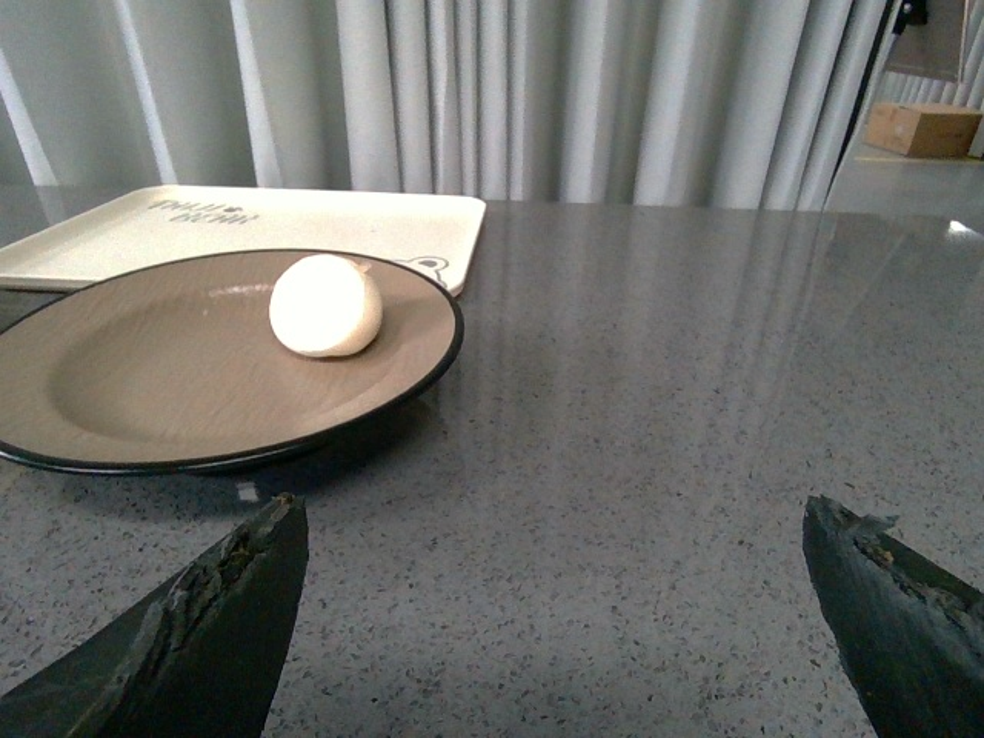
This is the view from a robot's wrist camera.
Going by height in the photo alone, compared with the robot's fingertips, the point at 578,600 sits lower.
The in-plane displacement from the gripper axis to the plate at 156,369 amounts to 18.3 centimeters left and 8.5 centimeters down.
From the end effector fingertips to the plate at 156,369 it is 28.4 centimeters.
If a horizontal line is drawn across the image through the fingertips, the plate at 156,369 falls above it.
